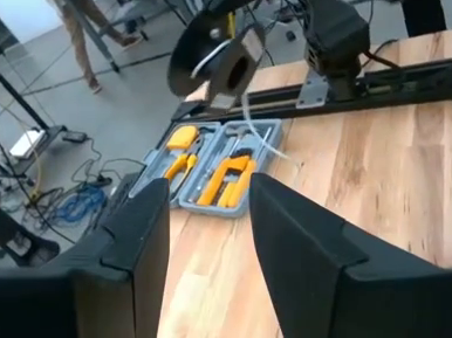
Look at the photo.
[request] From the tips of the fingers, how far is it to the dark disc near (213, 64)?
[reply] around 5.6 in
